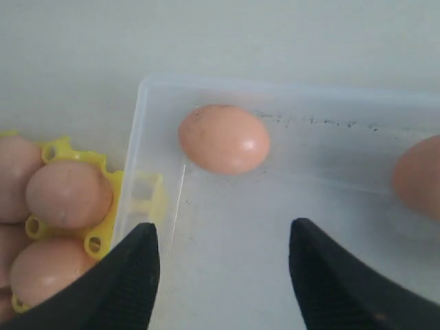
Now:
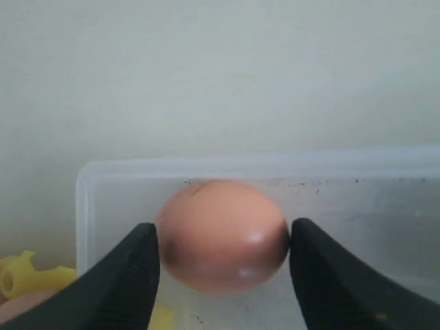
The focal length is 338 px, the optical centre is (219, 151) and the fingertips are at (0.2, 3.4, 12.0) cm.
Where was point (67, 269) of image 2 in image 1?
[94, 153]
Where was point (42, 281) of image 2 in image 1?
[75, 156]
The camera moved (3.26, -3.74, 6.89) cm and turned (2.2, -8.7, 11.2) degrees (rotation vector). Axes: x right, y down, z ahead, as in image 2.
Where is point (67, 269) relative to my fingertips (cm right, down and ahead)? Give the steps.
In image 1: (94, 153)
Lens distortion: small
Without the rotation = (94, 153) rotated by (-2.2, 8.7, -11.2) degrees = (153, 184)
Shift in x = 153 - 67 = 86 px
Pixels from centre = 153 - 219 = -66 px
Depth = (focal length * move right - pixels from centre * move ahead) / shift = (338 * 3.26 - (-66) * 6.89) / 86 = (1101.88 - (-454.74)) / 86 = 1556.62 / 86 = 18.1 cm
Right of the camera = (x - centre x) * depth / focal length = (67 - 219) * 18.1 / 338 = -8.1 cm
Down from the camera = (y - centre y) * depth / focal length = (269 - 151) * 18.1 / 338 = 6.3 cm
Offset = (right, down, depth) - fingertips = (-8.1, 6.3, 18.1) - (0.2, 3.4, 12.0) = (-8.3, 2.9, 6.1) cm
Between the fingers? no
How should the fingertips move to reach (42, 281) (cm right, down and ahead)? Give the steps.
In image 1: (75, 156)
Lens distortion: small
Without the rotation = (75, 156) rotated by (-2.2, 8.7, -11.2) degrees = (136, 190)
Shift in x = 136 - 42 = 94 px
Pixels from centre = 136 - 219 = -83 px
Depth = (focal length * move right - pixels from centre * move ahead) / shift = (338 * 3.26 - (-83) * 6.89) / 94 = (1101.88 - (-571.87)) / 94 = 1673.75 / 94 = 17.8 cm
Right of the camera = (x - centre x) * depth / focal length = (42 - 219) * 17.8 / 338 = -9.3 cm
Down from the camera = (y - centre y) * depth / focal length = (281 - 151) * 17.8 / 338 = 6.8 cm
Offset = (right, down, depth) - fingertips = (-9.3, 6.8, 17.8) - (0.2, 3.4, 12.0) = (-9.5, 3.4, 5.8) cm
Between the fingers? no
